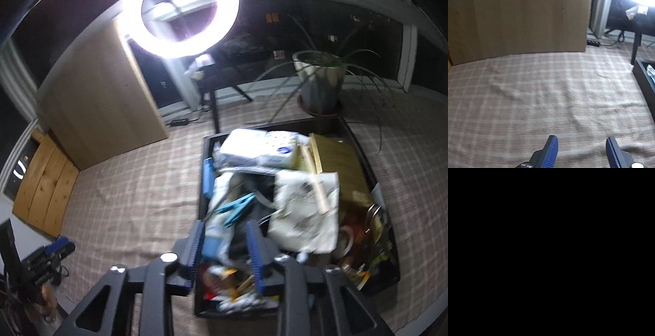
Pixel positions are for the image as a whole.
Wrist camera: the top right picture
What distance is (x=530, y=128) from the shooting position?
0.31m

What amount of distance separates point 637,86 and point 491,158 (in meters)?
0.46

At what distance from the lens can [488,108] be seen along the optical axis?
36.1 cm

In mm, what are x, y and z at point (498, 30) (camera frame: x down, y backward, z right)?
(-196, -467, -201)

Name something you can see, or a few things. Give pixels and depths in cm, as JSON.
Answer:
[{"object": "plaid cloth", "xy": [535, 92], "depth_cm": 38.3}, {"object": "black tray", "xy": [653, 92], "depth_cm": 30.1}, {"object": "wooden panel", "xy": [517, 1], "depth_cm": 39.5}]

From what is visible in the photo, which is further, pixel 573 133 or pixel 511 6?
pixel 511 6

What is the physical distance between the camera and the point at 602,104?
1.119 feet

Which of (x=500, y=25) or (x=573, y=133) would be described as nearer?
(x=573, y=133)

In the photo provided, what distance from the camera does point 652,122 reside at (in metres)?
0.29

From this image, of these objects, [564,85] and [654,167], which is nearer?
[654,167]

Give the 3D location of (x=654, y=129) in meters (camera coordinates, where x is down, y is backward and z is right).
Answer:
(0.113, -0.273, 0.261)

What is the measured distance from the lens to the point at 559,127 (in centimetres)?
31.0

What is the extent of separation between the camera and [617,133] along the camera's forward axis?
283mm

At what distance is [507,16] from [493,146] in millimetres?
402

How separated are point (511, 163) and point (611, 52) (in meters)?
0.49

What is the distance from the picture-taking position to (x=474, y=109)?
0.36 meters

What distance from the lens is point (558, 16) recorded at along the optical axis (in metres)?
0.42

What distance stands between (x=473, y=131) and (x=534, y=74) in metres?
0.25
